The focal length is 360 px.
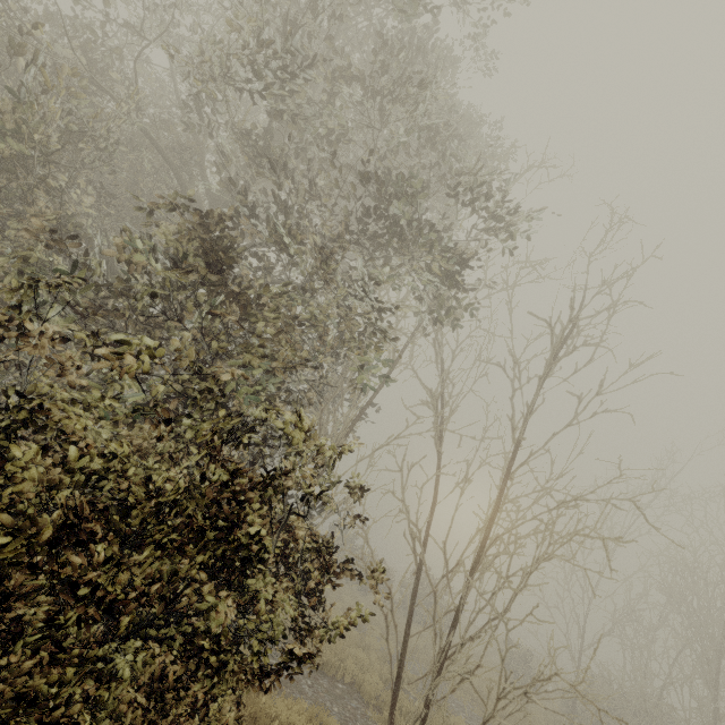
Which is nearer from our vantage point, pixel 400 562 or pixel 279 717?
pixel 279 717

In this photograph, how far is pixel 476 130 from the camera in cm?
1153

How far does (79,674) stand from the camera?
1806mm

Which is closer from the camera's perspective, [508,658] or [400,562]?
[508,658]

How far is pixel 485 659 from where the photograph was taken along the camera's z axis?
74.5 feet

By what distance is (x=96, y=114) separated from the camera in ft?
17.9

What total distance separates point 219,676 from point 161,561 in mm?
990

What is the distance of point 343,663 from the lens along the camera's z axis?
11.2 metres

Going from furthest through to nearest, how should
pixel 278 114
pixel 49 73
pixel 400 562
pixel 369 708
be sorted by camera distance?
pixel 400 562, pixel 369 708, pixel 49 73, pixel 278 114

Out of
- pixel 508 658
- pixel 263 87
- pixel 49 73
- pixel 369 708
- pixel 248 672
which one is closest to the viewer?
pixel 248 672

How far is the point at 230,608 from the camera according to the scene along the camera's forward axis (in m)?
2.14

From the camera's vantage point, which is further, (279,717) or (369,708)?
(369,708)

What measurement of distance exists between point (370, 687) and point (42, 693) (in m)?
11.0

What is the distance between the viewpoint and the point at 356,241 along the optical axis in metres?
6.79

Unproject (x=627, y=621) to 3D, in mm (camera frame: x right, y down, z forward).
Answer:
(13134, 12853, 18000)

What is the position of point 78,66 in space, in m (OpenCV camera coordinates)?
(-6.54, -6.83, 8.36)

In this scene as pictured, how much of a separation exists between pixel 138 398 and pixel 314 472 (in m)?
3.13

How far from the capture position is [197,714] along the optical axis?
3.46m

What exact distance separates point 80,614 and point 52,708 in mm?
468

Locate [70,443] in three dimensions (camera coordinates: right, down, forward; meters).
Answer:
(-1.96, 0.55, 2.44)

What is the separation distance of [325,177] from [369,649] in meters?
16.2

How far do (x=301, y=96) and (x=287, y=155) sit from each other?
112 cm

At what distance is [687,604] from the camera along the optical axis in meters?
16.0
